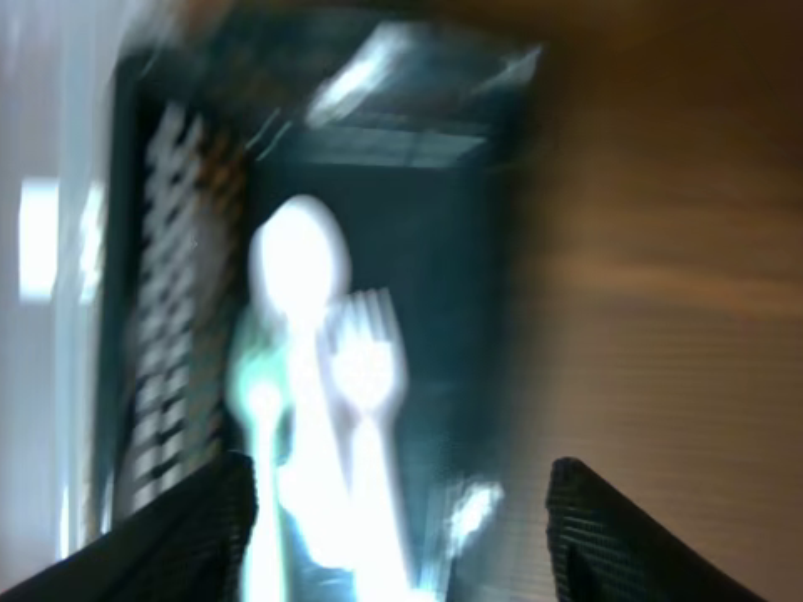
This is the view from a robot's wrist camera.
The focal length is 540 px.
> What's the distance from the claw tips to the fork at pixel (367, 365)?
16.1 centimetres
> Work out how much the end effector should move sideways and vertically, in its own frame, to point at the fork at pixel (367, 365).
left: 1.6 centimetres and down: 6.3 centimetres
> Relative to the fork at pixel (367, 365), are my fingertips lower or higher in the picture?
lower
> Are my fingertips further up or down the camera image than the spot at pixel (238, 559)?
up
